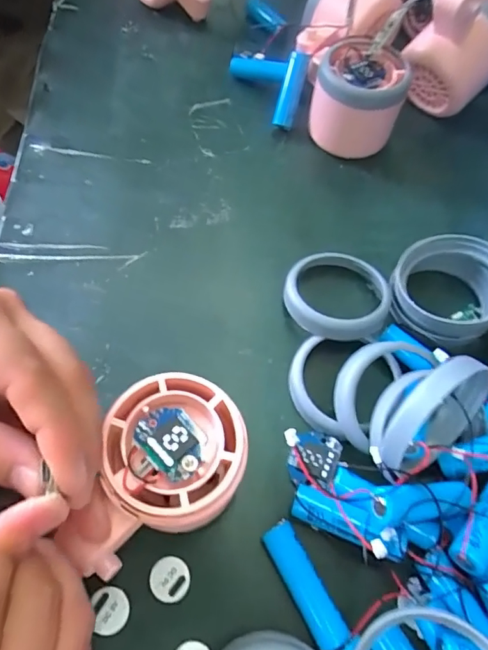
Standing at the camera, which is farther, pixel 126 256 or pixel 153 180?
pixel 153 180

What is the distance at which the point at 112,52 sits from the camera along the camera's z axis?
0.366m

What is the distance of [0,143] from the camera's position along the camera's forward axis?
25.37 inches

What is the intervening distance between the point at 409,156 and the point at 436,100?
0.048m

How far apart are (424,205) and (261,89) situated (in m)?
0.152

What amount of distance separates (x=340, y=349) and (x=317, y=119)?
6.38 inches

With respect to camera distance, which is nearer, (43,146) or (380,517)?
(380,517)

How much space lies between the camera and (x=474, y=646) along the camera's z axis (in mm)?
176

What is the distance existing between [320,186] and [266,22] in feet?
0.584

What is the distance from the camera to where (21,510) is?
14.4cm

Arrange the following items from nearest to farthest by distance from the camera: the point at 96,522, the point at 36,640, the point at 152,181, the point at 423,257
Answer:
1. the point at 36,640
2. the point at 96,522
3. the point at 423,257
4. the point at 152,181

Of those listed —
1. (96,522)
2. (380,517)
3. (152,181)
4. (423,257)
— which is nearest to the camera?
(96,522)

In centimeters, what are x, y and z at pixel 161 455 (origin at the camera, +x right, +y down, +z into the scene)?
(-3.1, 4.9, 18.0)

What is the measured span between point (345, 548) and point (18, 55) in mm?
594

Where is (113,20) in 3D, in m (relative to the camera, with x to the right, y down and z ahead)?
(-0.110, -0.256, 0.388)

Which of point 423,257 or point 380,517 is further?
point 423,257

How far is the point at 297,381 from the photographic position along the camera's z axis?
24.3cm

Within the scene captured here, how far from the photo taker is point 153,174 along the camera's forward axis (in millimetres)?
309

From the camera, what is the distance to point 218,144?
1.068 feet

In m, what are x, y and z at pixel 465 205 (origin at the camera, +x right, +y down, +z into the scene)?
(0.143, -0.077, 0.304)

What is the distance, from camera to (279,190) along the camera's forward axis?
12.31 inches

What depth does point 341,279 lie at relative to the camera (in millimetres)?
287

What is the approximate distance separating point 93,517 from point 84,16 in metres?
0.409
